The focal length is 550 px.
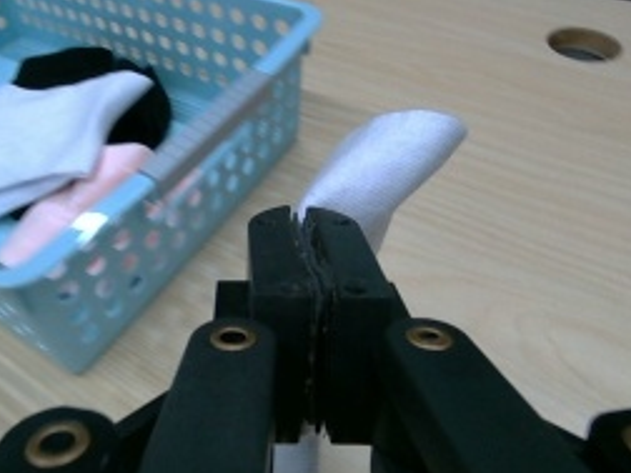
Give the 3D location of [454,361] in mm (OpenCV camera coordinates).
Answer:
(17, 15, 69)

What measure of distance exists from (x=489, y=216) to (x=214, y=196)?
14.5cm

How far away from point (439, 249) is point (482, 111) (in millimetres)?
121

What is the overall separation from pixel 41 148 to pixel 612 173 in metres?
0.32

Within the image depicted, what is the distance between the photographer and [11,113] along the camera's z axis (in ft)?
0.97

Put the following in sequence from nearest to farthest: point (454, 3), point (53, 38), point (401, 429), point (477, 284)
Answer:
1. point (401, 429)
2. point (477, 284)
3. point (53, 38)
4. point (454, 3)

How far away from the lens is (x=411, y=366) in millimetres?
68

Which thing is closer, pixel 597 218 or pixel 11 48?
pixel 597 218

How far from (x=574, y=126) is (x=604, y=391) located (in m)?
0.17

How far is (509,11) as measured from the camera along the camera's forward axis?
1.455ft

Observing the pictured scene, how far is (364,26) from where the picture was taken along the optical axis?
431 mm

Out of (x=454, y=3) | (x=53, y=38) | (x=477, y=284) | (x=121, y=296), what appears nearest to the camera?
(x=121, y=296)

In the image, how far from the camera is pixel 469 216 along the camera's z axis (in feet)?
0.98

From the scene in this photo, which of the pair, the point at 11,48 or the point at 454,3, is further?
the point at 454,3

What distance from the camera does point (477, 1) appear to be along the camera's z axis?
45.5cm

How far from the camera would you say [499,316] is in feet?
0.85

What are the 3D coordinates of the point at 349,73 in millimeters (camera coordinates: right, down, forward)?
(23, -115, 386)

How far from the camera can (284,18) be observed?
0.29 metres

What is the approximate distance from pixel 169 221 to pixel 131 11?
184 millimetres

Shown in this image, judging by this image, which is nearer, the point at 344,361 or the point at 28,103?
the point at 344,361

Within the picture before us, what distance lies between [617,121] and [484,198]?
0.11 metres

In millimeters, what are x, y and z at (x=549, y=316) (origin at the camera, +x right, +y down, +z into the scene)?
(104, 36, 259)

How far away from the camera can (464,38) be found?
1.362ft
